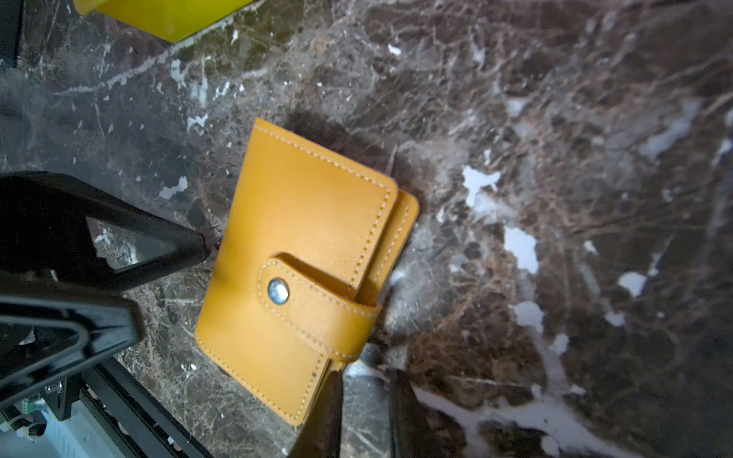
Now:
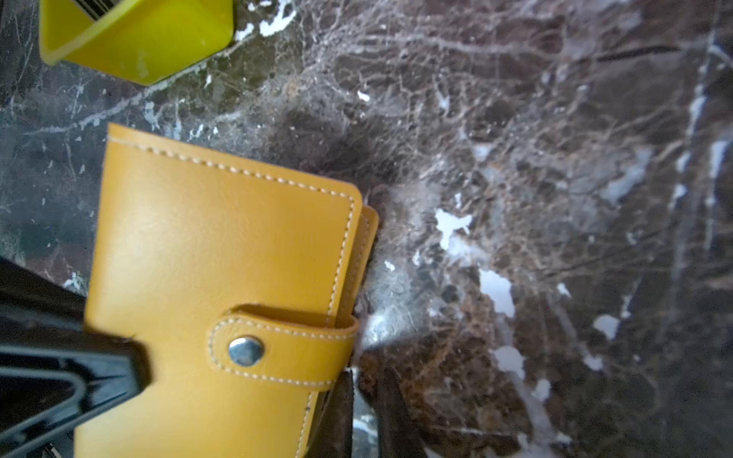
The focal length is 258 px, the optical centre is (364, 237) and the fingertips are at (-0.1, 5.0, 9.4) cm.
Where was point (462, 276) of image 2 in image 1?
[487, 233]
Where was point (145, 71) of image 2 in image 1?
[172, 27]
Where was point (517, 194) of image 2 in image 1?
[549, 151]
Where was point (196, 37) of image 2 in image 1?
out of view
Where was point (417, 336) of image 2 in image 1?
[437, 291]
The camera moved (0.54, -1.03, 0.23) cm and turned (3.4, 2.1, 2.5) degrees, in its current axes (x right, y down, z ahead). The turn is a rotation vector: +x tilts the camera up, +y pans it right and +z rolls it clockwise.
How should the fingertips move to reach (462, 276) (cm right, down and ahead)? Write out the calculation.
Same point in image 1: (487, 233)
Lens distortion: small
Corrected for the turn = (487, 233) rotated by (-3.4, -2.1, -2.5) degrees = (476, 243)
Shift in y = 243 - 276 = -33 px
Pixels from centre = 243 - 237 = 6 px
Depth = (focal length * move down - pixels from centre * move ahead) / shift = (258 * (-1.03) - 6 * 0.23) / (-33) = (-265.74 - 1.38) / (-33) = -267.12 / (-33) = 8.1 cm
Right of the camera = (x - centre x) * depth / focal length = (462 - 364) * 8.1 / 258 = 3.1 cm
Down from the camera = (y - centre y) * depth / focal length = (276 - 237) * 8.1 / 258 = 1.2 cm
Offset = (right, down, depth) - fingertips = (3.1, 1.2, 8.1) - (-0.1, 5.0, 9.4) = (3.2, -3.8, -1.3) cm
Is that point where the fingertips would close? no
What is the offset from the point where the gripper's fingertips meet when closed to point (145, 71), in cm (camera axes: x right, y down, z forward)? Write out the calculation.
Same point in image 1: (172, 27)
Lens distortion: small, but non-square pixels can throw off triangulation
Depth ≈ 13.9 cm
Right of the camera ≈ -11.9 cm
Down from the camera ≈ -8.5 cm
Offset = (right, down, depth) - fingertips = (-11.9, -8.5, 13.9) - (-0.1, 5.0, 9.4) = (-11.8, -13.5, 4.5) cm
Is that point where the fingertips would close? no
